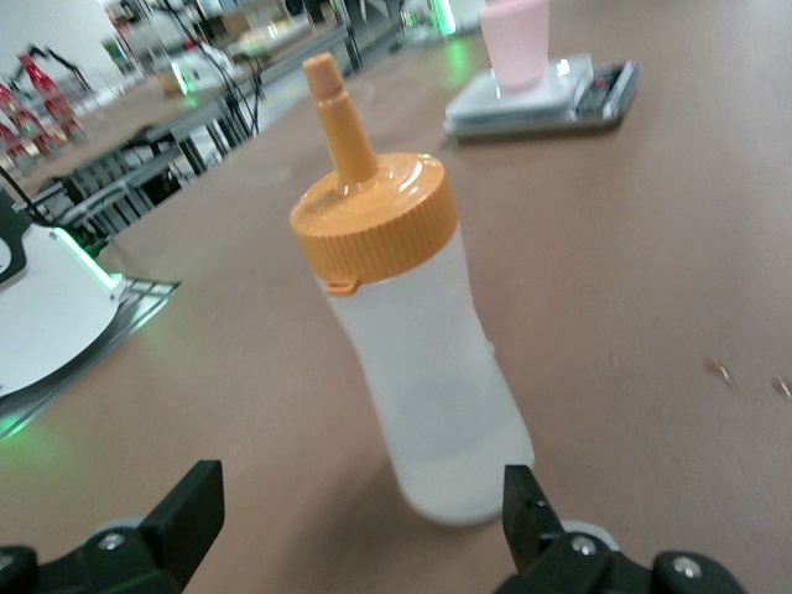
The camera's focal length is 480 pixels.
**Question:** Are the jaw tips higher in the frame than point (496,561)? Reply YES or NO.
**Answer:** YES.

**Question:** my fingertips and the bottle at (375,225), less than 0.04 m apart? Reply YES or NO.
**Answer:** NO.

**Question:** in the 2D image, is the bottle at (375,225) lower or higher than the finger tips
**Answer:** Higher.

